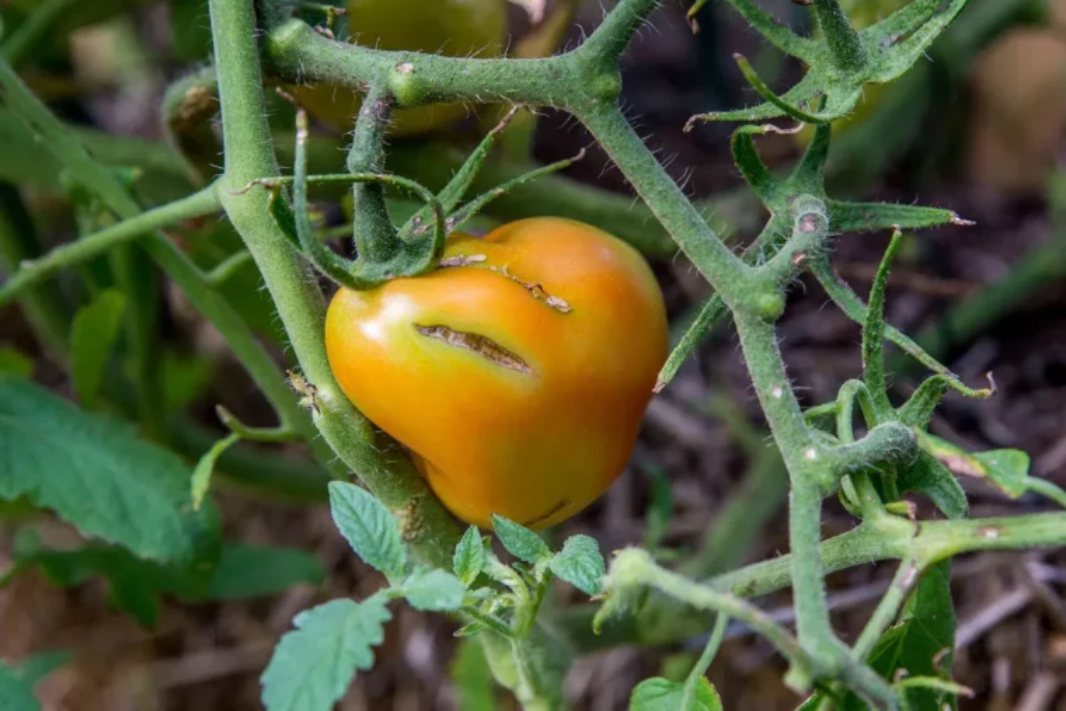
1. Width across the tomato at [508, 366], please.
56 mm
2. Q: distance between the tomato leaf at [169, 579] and the tomato at [508, 366]?
154 mm
3. Depth-wise, which is further back, the tomato at [508, 366] or the tomato leaf at [169, 579]?
The tomato leaf
